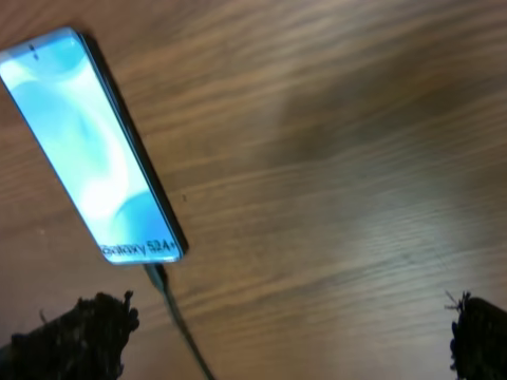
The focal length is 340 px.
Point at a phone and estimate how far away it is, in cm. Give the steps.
Position in the image: (91, 148)
Endpoints: (36, 37), (151, 266)
Apparent size = sqrt((151 - 36)^2 + (266 - 37)^2) = 256 px
Physical size: about 17.3 cm
Distance = focal length * physical size / apparent size = 340 * 17.3 / 256 = 23.0 cm
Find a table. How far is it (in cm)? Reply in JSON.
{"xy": [385, 126], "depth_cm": 18.6}
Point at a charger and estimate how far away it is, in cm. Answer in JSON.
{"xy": [177, 316], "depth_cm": 30.6}
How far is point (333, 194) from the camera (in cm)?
21.3
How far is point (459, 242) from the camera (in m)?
0.206
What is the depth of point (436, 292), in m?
0.227
